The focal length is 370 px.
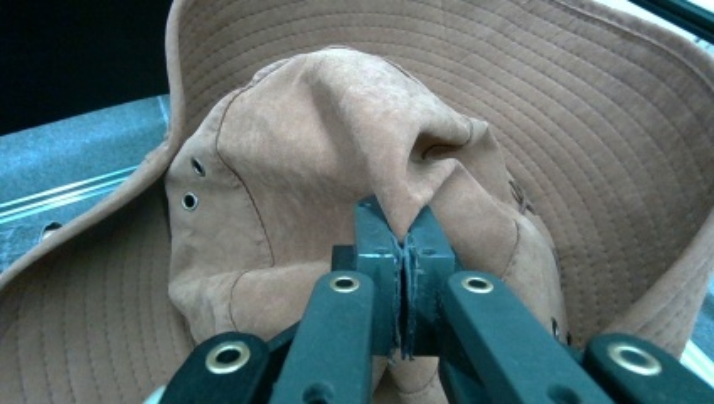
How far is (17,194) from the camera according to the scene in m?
1.220

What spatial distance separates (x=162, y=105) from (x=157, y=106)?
2.1cm

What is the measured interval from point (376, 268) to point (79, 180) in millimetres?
1540

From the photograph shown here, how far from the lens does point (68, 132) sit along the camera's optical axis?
1.404m

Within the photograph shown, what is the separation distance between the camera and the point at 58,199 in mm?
1217

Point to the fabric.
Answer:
[399,199]

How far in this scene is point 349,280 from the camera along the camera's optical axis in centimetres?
7.4

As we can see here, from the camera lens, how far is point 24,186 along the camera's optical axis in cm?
124.3

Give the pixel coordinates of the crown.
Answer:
(337,160)

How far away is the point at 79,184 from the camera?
126.2 centimetres

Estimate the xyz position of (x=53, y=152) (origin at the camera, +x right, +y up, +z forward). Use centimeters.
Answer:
(-111.9, 18.2, 134.0)

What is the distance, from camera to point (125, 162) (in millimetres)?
1338

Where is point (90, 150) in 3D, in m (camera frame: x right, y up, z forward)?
(-0.998, 0.191, 1.361)

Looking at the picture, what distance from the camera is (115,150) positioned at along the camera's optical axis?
1.370 meters
